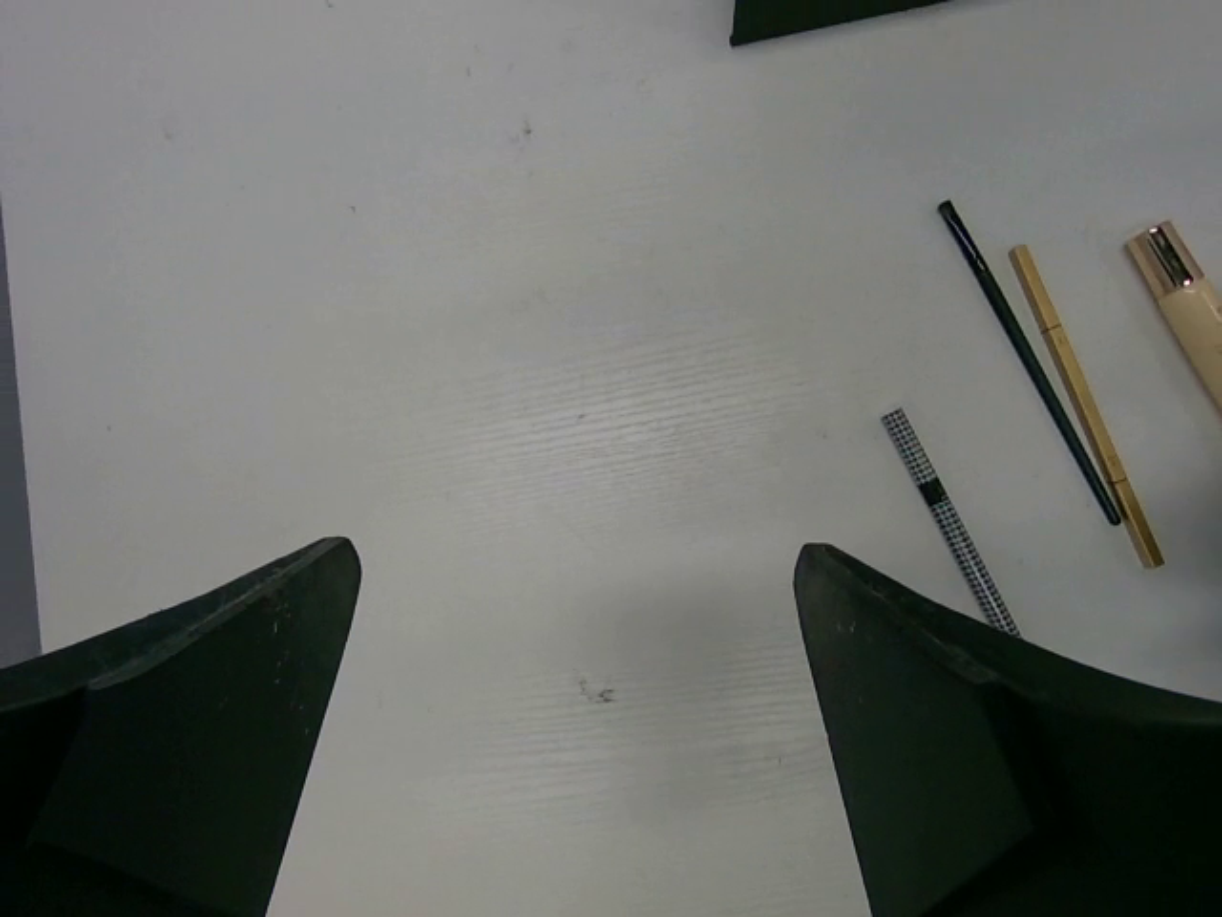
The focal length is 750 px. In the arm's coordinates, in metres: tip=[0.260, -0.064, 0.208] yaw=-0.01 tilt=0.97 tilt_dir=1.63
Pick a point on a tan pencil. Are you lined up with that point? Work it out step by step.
Tan pencil: at (1054, 335)
Where the gripper would land if lowered straight down: (630, 542)
Error right in the image ≈ 0.189 m
Error up in the image ≈ 0.093 m
Image right, in the arm's axes = (cos(yaw), sin(yaw)) = (cos(-0.01), sin(-0.01)) = (1.000, -0.010)
Image up, in the arm's axes = (-sin(yaw), cos(yaw)) = (0.010, 1.000)
Move = error right × image right + error up × image up = 0.189 × (1.000, -0.010) + 0.093 × (0.010, 1.000) = (0.190, 0.091) m
New position = tip + move = (0.260, -0.064) + (0.190, 0.091) = (0.450, 0.027) m
Distance to move = √(0.190² + 0.091²) = 0.211 m
Lined up (within 0.02 m)? 0.211 ≥ 0.02, so no
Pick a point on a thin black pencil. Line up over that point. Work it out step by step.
Thin black pencil: at (948, 211)
Where the gripper would land if lowered straight down: (630, 542)
Error right in the image ≈ 0.145 m
Error up in the image ≈ 0.151 m
Image right, in the arm's axes = (cos(yaw), sin(yaw)) = (cos(-0.01), sin(-0.01)) = (1.000, -0.010)
Image up, in the arm's axes = (-sin(yaw), cos(yaw)) = (0.010, 1.000)
Move = error right × image right + error up × image up = 0.145 × (1.000, -0.010) + 0.151 × (0.010, 1.000) = (0.147, 0.150) m
New position = tip + move = (0.260, -0.064) + (0.147, 0.150) = (0.407, 0.086) m
Distance to move = √(0.147² + 0.150²) = 0.210 m
Lined up before the move (within 0.02 m)? 0.210 ≥ 0.02, so no
